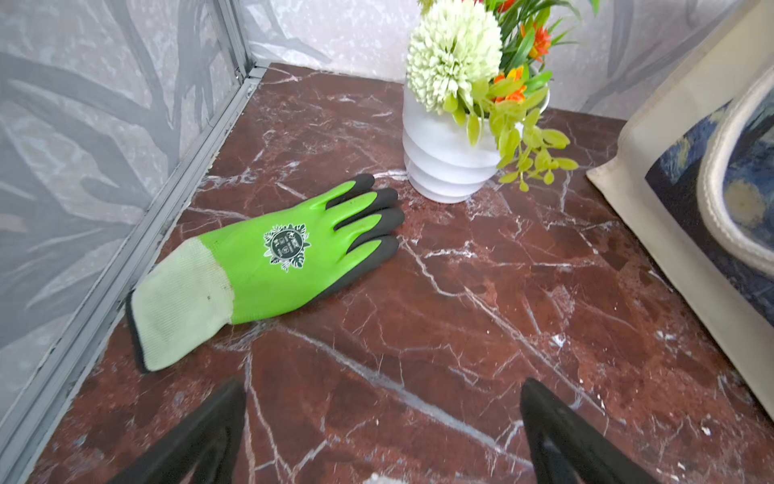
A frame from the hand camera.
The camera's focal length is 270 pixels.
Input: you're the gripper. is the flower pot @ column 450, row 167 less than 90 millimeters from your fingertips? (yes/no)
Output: no
